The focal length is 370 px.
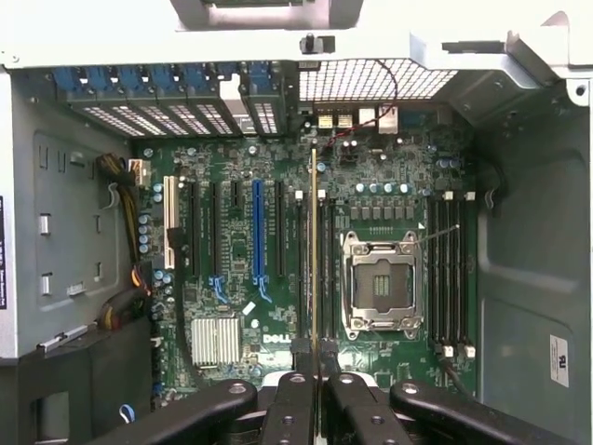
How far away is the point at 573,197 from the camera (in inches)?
9.07

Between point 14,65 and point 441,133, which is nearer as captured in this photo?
point 14,65

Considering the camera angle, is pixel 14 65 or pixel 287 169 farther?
pixel 287 169

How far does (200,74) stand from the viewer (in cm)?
22.9

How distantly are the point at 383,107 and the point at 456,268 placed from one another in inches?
6.50

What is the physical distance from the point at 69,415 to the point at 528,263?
13.24 inches

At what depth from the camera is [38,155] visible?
226 mm

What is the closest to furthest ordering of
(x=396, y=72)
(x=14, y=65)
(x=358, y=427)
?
(x=358, y=427), (x=14, y=65), (x=396, y=72)

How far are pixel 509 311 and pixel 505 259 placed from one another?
0.142 feet

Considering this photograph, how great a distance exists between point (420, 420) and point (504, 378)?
269mm

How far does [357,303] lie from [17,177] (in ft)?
0.91

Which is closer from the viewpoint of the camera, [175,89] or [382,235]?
[175,89]

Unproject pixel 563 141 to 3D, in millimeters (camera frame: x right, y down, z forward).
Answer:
(173, -52, 236)

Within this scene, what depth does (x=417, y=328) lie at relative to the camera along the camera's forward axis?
0.35 metres

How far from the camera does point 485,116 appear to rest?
27.7 cm

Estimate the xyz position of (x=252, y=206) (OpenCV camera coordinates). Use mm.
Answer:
(-41, -15, 341)

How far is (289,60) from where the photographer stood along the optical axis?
204mm

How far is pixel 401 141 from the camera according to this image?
1.123 ft

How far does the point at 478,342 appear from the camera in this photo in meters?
0.35

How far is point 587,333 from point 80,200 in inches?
13.80

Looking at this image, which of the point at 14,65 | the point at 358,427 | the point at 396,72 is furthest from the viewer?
the point at 396,72

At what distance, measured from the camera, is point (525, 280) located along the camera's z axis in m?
0.28

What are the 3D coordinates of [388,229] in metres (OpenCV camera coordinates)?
(0.087, 0.007, 0.348)
